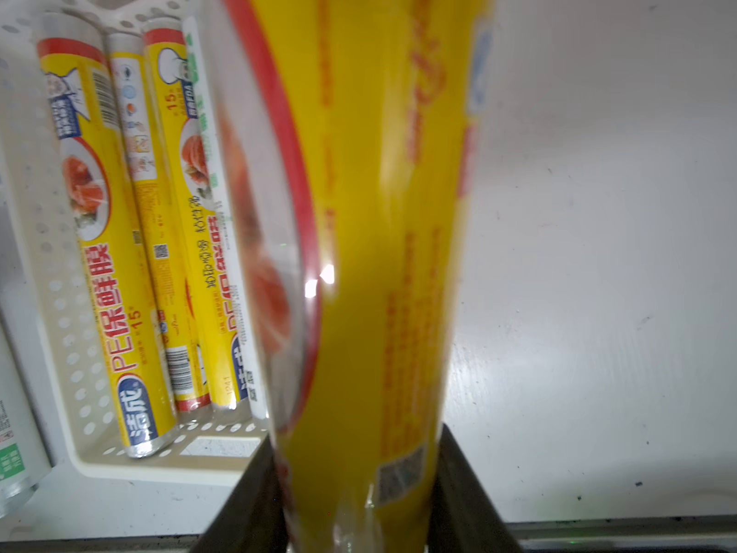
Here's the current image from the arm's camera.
**Question:** What's the depth to pixel 145,500 in mm? Digits only.
**Answer:** 337

**Question:** the depth at pixel 53,502 in mm? Digits only.
**Answer:** 362

**Question:** Measure how much further back pixel 694,534 is relative to pixel 245,485. Report lengths in mm. Digits only.
**Answer:** 175

